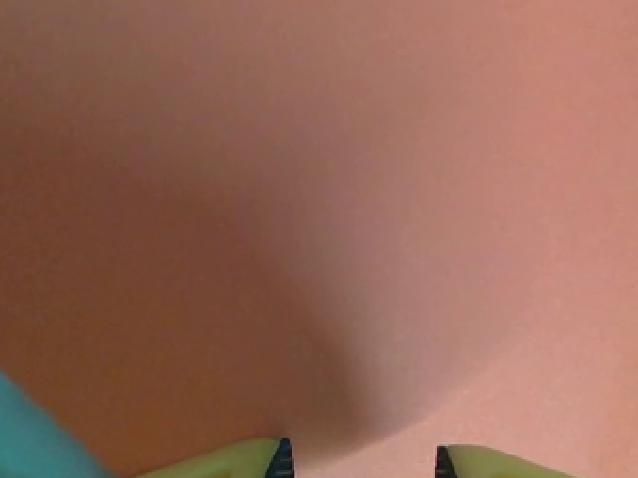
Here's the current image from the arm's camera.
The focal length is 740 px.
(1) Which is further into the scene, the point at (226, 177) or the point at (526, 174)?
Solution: the point at (526, 174)
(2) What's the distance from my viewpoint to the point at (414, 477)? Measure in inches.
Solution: 4.3 inches
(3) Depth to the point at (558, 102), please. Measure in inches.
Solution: 3.9 inches
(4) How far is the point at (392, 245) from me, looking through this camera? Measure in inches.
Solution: 3.7 inches
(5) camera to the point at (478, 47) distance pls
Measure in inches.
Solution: 3.6 inches
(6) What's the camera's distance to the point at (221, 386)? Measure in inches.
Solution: 3.4 inches
